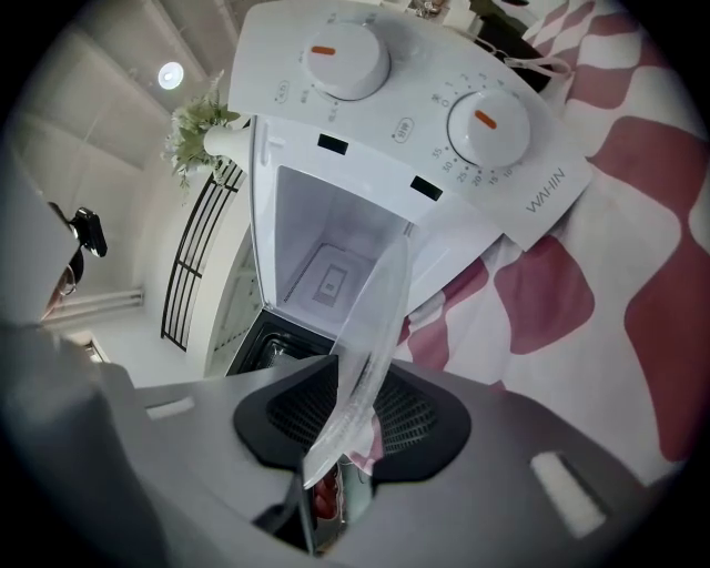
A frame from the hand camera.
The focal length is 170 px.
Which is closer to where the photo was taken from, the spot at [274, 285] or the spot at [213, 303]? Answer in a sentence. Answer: The spot at [274, 285] is nearer the lens.
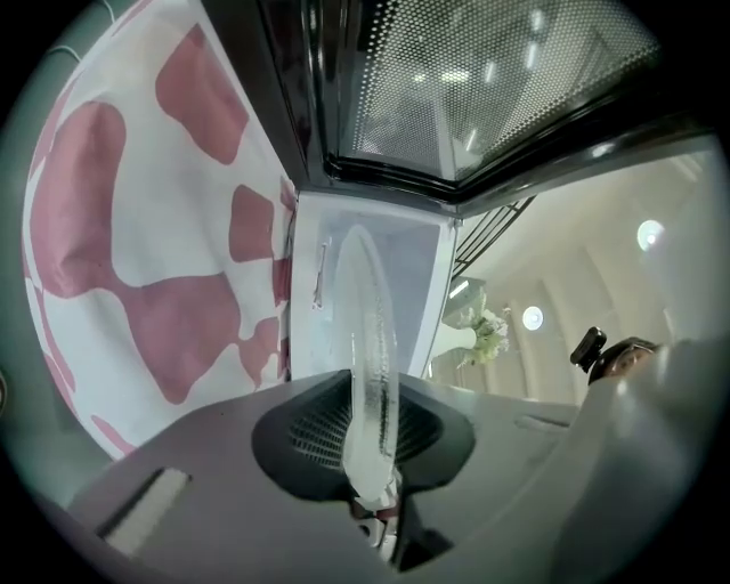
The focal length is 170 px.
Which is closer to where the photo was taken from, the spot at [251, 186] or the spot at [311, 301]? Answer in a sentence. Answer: The spot at [251, 186] is nearer the lens.
